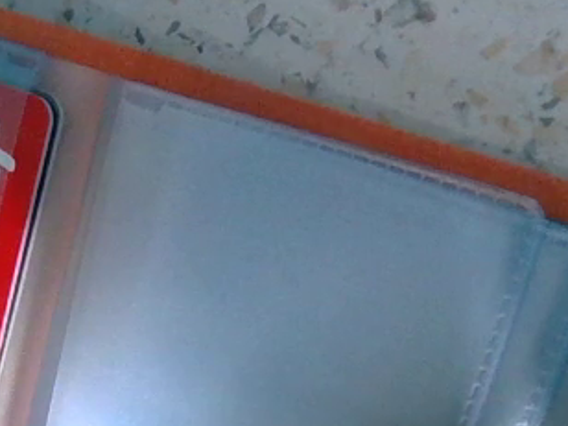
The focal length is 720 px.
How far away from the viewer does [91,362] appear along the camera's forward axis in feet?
0.322

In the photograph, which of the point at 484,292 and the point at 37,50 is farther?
the point at 37,50

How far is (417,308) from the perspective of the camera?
0.267 ft

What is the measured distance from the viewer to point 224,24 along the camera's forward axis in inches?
4.00

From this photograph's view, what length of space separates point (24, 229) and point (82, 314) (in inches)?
0.57

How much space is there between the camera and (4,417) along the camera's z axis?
0.104 meters

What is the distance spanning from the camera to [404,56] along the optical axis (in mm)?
91

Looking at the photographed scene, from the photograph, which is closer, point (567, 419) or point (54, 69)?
point (567, 419)

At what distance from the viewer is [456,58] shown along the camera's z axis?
8.8 centimetres

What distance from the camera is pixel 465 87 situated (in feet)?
0.287

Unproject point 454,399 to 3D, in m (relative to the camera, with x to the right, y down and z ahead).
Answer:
(0.019, 0.021, 0.080)

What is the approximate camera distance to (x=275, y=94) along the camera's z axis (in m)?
0.095

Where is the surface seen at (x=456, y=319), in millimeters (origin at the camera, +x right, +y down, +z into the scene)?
(19, 12, 80)

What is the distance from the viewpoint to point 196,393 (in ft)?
0.302

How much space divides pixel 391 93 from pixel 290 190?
18 mm

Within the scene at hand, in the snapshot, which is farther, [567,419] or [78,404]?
[78,404]

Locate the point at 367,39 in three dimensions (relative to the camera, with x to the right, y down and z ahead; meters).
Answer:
(0.010, -0.021, 0.093)

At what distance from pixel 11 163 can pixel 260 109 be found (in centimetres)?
3.6

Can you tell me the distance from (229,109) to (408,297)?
3.3 centimetres

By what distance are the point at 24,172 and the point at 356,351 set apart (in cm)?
5.2

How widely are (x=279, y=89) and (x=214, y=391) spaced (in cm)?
4.0
